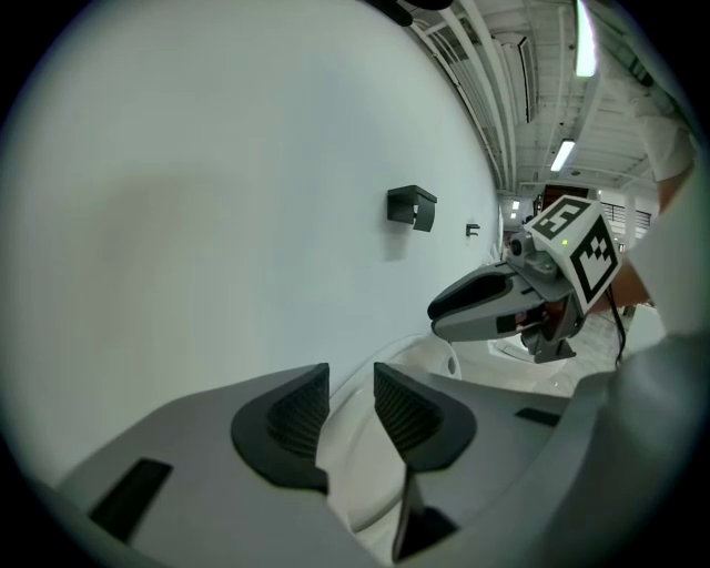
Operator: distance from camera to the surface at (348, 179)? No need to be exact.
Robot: Approximately 394mm.
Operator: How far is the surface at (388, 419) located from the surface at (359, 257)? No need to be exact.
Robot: Approximately 417mm.
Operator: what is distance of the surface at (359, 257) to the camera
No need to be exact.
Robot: Approximately 468mm.
